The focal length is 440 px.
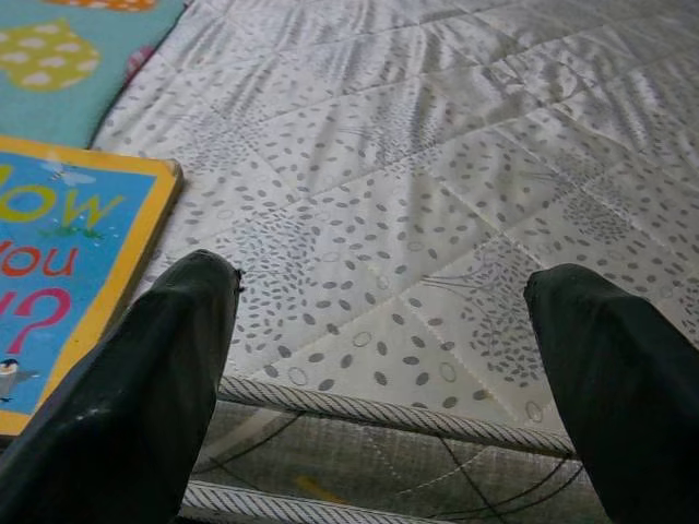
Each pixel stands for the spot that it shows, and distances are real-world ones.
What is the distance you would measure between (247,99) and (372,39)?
0.595 ft

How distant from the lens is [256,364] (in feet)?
0.738

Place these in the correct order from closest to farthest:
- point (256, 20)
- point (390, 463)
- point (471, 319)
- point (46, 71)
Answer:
point (390, 463) < point (471, 319) < point (46, 71) < point (256, 20)

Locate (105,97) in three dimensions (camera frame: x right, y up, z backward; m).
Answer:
(-0.193, 0.127, -0.349)

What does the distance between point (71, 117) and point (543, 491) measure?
0.383 metres

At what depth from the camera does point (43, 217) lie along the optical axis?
0.255 meters

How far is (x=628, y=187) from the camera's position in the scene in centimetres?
36.3

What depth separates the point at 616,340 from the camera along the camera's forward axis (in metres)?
0.069

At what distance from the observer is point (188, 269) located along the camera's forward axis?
8.6 centimetres

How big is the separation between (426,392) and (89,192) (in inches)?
9.09

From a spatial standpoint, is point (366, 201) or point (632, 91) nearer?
point (366, 201)

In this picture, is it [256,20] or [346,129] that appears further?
[256,20]

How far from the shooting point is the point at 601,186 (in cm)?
35.9

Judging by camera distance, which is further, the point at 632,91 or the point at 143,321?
the point at 632,91

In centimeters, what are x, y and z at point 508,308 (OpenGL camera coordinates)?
(9.4, -2.9, -26.6)

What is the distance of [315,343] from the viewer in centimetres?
23.6

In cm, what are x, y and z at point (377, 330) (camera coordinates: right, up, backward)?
(1.4, -3.9, -24.6)

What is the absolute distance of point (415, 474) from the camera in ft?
0.703

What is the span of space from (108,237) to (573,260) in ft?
0.956

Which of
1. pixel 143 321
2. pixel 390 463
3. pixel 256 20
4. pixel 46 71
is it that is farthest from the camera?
pixel 256 20

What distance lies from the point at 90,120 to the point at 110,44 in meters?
0.120

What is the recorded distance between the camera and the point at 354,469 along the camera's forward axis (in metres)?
0.217

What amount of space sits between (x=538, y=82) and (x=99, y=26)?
0.436 m
